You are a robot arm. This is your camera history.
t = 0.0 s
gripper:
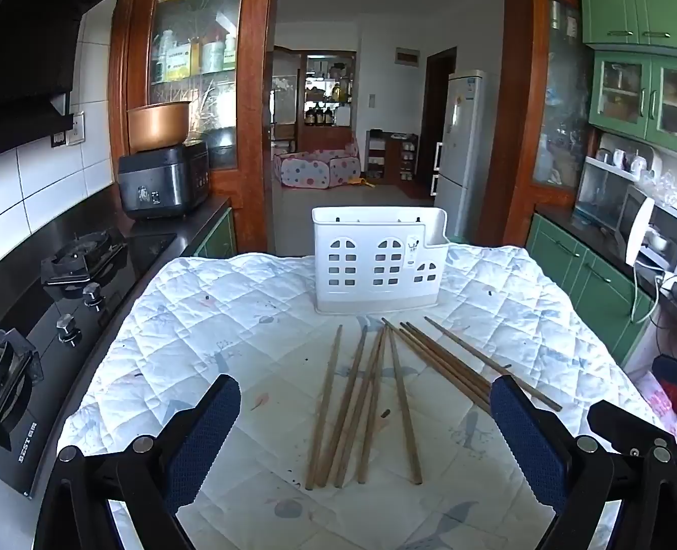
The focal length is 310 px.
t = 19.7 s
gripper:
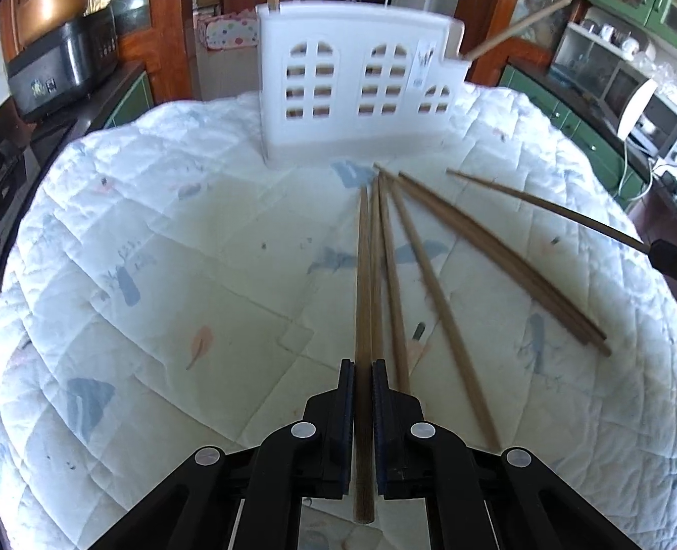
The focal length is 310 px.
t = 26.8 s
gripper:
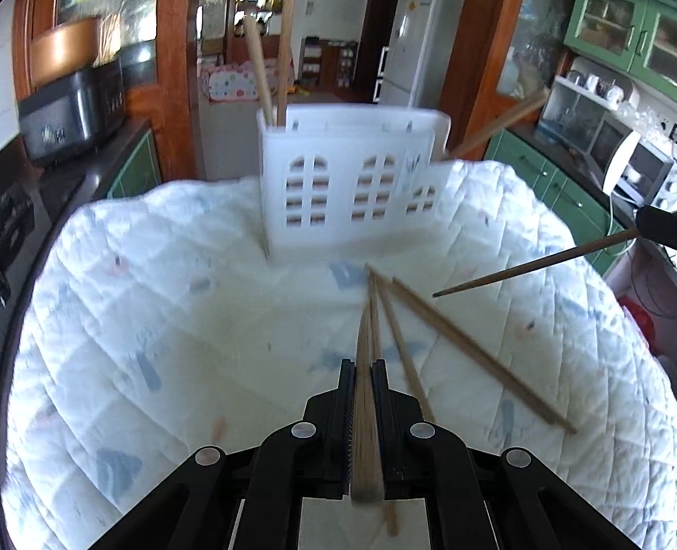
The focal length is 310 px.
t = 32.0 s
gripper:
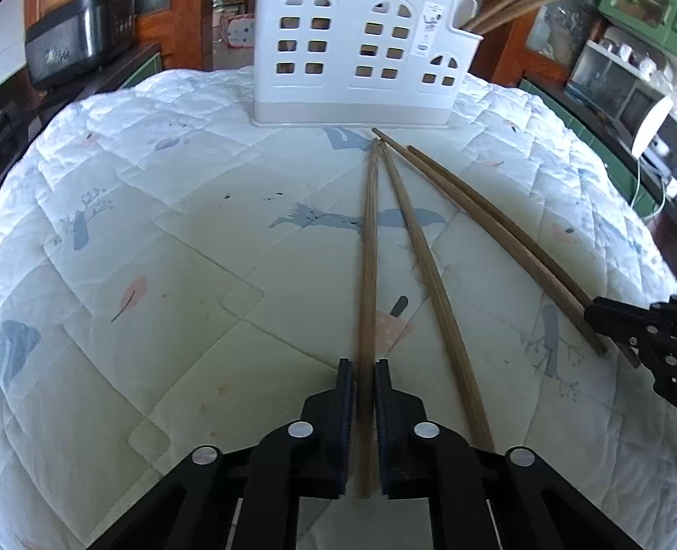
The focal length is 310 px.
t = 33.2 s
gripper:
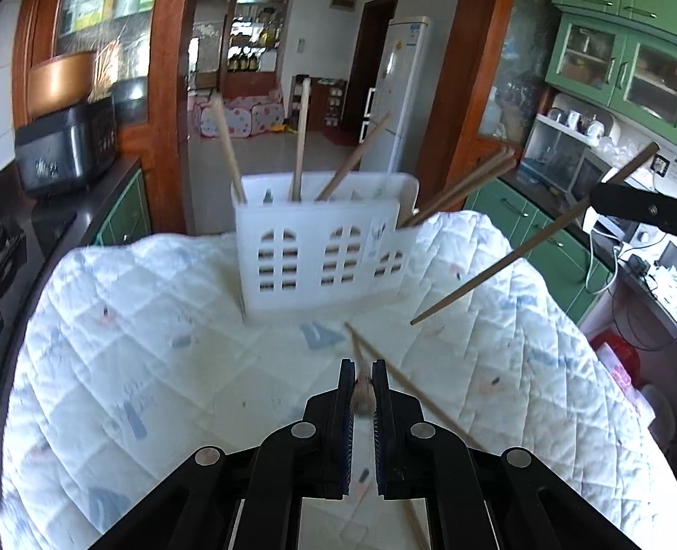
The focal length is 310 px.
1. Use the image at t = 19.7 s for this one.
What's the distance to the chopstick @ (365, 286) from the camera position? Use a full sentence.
The distance from the camera to the chopstick @ (365, 286) is 19.4 cm.
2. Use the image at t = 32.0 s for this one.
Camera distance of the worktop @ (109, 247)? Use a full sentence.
The distance between the lens and the worktop @ (109, 247) is 15.0 cm.
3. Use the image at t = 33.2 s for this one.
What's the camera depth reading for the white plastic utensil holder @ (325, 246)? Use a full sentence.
Measured from the camera, the white plastic utensil holder @ (325, 246) is 28.7 cm away.
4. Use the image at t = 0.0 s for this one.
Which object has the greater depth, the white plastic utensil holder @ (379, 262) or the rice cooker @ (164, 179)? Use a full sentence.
Of the two, the white plastic utensil holder @ (379, 262) and the rice cooker @ (164, 179), the farther is the rice cooker.
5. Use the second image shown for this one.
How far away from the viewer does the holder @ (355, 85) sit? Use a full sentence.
Relative to the camera, the holder @ (355, 85) sits at a depth of 22.0 cm.
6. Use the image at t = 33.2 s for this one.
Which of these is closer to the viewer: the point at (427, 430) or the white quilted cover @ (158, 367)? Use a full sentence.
Of the two, the point at (427, 430) and the white quilted cover @ (158, 367), the one nearest the camera is the point at (427, 430).
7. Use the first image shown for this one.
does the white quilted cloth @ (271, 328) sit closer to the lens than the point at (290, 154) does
yes
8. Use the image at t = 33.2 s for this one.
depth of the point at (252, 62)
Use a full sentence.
The depth of the point at (252, 62) is 371.3 cm.
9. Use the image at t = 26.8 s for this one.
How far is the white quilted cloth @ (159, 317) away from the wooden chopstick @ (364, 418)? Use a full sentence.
The wooden chopstick @ (364, 418) lies at a distance from the white quilted cloth @ (159, 317) of about 24.4 cm.
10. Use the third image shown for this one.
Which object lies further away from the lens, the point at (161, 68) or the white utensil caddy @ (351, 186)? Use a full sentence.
Seen from the camera, of the point at (161, 68) and the white utensil caddy @ (351, 186) the further one is the point at (161, 68).
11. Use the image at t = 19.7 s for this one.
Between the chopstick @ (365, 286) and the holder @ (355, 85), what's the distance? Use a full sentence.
Between the chopstick @ (365, 286) and the holder @ (355, 85), the distance is 16.4 cm.
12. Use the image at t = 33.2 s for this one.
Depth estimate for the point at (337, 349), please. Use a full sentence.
The distance from the camera to the point at (337, 349) is 31.5 cm.
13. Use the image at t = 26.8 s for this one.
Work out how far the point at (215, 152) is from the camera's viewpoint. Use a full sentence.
The camera is separated from the point at (215, 152) by 221.2 cm.
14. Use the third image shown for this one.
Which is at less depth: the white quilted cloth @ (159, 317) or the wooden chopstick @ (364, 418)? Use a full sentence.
Between the white quilted cloth @ (159, 317) and the wooden chopstick @ (364, 418), the one that comes first in depth is the wooden chopstick.
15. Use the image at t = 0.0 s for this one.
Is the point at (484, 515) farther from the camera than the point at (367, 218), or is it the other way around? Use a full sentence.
Of the point at (484, 515) and the point at (367, 218), the one sitting further away is the point at (367, 218).
